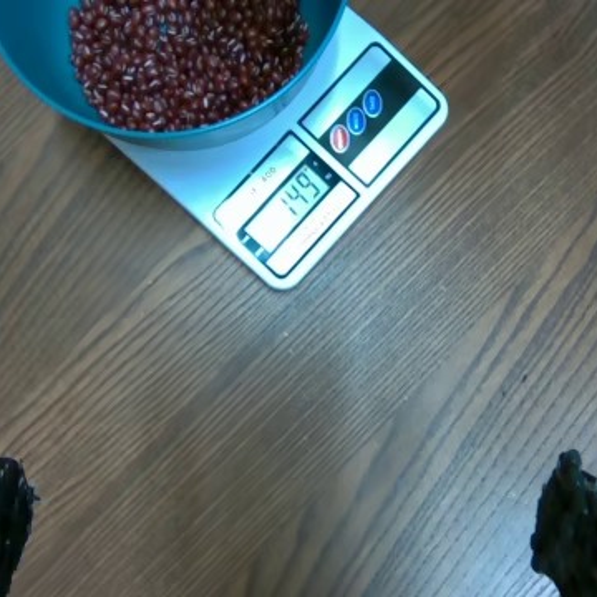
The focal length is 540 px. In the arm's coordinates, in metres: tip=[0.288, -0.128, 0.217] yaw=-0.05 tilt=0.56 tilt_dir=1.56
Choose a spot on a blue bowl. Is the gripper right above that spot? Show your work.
Blue bowl: at (42, 72)
Where the gripper would land: (301, 397)
Offset right in the image ~ -0.124 m
Offset up in the image ~ 0.156 m
Image right, in the arm's axes = (cos(yaw), sin(yaw)) = (cos(-0.05), sin(-0.05)) = (0.999, -0.050)
Image up, in the arm's axes = (-sin(yaw), cos(yaw)) = (0.050, 0.999)
Move = offset right * image right + offset up * image up = -0.124 * (0.999, -0.050) + 0.156 * (0.050, 0.999) = (-0.116, 0.162) m
New position = tip + move = (0.288, -0.128) + (-0.116, 0.162) = (0.172, 0.034) m
Distance to move = sqrt((-0.116)**2 + 0.162**2) = 0.199 m
Lined up (within 0.02 m)? 0.199 >= 0.02, so no
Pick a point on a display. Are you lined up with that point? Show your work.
Display: at (307, 188)
Where the gripper would land: (301, 397)
Offset right in the image ~ 0.003 m
Offset up in the image ~ 0.121 m
Image right, in the arm's axes = (cos(yaw), sin(yaw)) = (cos(-0.05), sin(-0.05)) = (0.999, -0.050)
Image up, in the arm's axes = (-sin(yaw), cos(yaw)) = (0.050, 0.999)
Move = offset right * image right + offset up * image up = 0.003 * (0.999, -0.050) + 0.121 * (0.050, 0.999) = (0.009, 0.121) m
New position = tip + move = (0.288, -0.128) + (0.009, 0.121) = (0.297, -0.007) m
Distance to move = sqrt(0.009**2 + 0.121**2) = 0.121 m
Lined up (within 0.02 m)? 0.121 >= 0.02, so no
